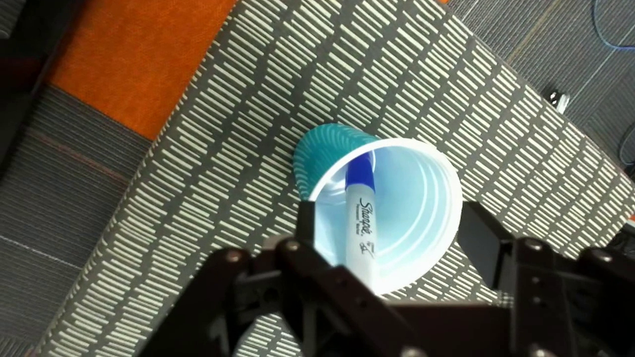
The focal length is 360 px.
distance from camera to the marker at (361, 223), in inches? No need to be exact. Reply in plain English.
The estimated depth of the marker at (361, 223) from the camera is 9 in.
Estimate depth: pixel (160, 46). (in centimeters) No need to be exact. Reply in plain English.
From the lens, pixel (160, 46) is about 70 cm away.
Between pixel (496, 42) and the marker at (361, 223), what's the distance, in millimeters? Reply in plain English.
The Euclidean distance from pixel (496, 42) to the marker at (361, 223) measures 914 mm.
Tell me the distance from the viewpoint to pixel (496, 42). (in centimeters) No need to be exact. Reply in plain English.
The camera sees pixel (496, 42) at a depth of 94 cm.
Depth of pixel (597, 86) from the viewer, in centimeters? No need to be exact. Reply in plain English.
From the lens, pixel (597, 86) is about 108 cm away.
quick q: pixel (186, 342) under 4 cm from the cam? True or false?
False
